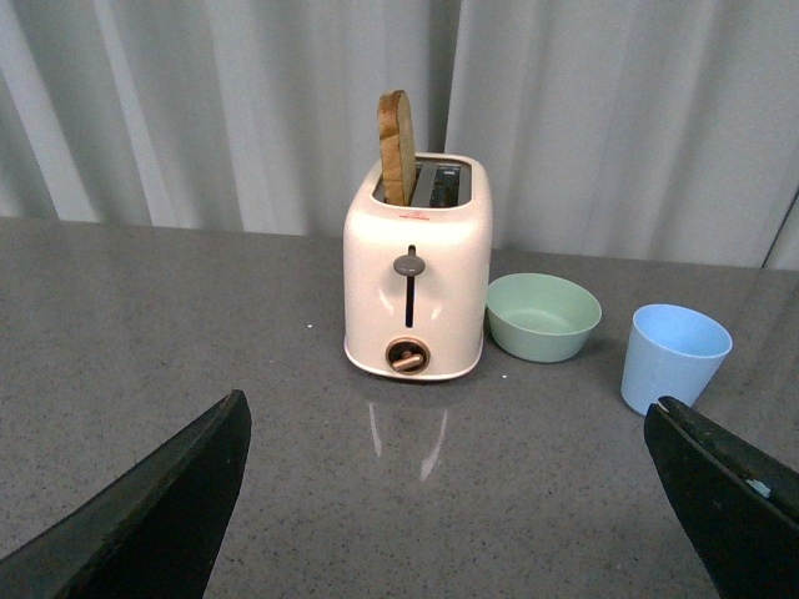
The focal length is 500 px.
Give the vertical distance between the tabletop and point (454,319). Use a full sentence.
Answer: Measured up from the tabletop, point (454,319) is at 8.2 cm.
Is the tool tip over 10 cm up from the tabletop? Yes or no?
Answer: yes
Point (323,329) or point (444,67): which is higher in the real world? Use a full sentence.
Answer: The one that's higher is point (444,67).
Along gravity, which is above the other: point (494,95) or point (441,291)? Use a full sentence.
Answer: The one that's higher is point (494,95).
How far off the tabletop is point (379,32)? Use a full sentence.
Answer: Relative to the tabletop, the height of point (379,32) is 28.2 cm.
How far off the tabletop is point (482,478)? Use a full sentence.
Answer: Point (482,478) is 0.0 cm above the tabletop.
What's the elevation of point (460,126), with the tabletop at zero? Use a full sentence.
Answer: Measured up from the tabletop, point (460,126) is at 17.8 cm.
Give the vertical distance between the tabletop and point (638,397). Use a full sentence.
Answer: Measured up from the tabletop, point (638,397) is at 1.9 cm.
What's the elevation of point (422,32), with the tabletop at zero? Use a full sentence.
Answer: Measured up from the tabletop, point (422,32) is at 28.2 cm.
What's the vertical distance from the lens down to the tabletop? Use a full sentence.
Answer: The camera is 30.8 cm above the tabletop.
